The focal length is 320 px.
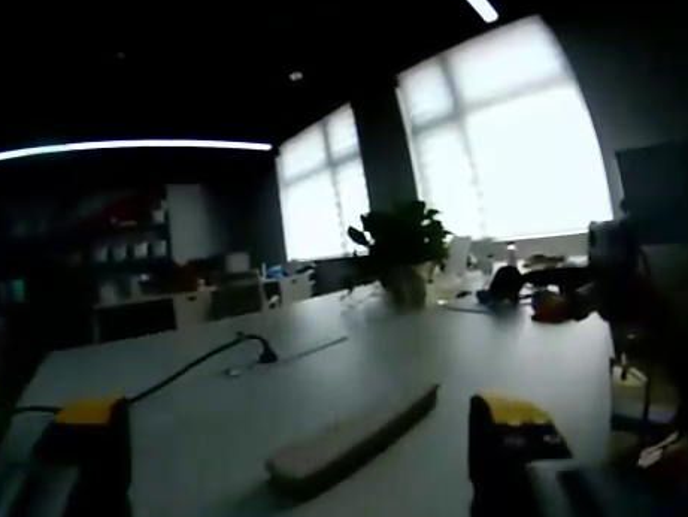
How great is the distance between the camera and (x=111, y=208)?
367.4cm

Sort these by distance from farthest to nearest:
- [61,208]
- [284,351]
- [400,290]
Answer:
[61,208]
[400,290]
[284,351]

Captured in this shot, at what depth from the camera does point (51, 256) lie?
2940 millimetres

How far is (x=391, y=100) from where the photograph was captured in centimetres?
293.7

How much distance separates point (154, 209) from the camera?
13.713 feet

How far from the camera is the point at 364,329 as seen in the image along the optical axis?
0.801 m

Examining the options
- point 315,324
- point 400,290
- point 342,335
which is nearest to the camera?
point 342,335

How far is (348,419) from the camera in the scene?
0.308 meters

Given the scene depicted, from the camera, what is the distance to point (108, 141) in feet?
9.137

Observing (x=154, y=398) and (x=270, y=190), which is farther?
(x=270, y=190)

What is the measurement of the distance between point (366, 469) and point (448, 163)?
2792mm

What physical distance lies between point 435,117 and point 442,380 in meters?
2.779

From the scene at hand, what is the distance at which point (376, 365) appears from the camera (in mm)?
535

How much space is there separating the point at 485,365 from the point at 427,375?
4.01 inches

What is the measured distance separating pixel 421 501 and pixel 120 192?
16.739 feet

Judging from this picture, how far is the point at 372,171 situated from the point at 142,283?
2617 millimetres

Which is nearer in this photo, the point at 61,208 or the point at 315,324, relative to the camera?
the point at 315,324

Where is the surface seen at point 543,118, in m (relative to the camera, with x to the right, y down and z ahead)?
(1.612, -1.078, 1.911)

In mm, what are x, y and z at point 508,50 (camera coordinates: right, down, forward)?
(1466, -1741, 1948)

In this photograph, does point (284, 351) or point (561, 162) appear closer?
point (284, 351)

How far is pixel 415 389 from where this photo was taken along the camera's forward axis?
36.2 centimetres

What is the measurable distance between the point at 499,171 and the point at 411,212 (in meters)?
1.697

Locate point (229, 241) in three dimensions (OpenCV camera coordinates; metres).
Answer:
(-1.939, -0.298, 5.048)
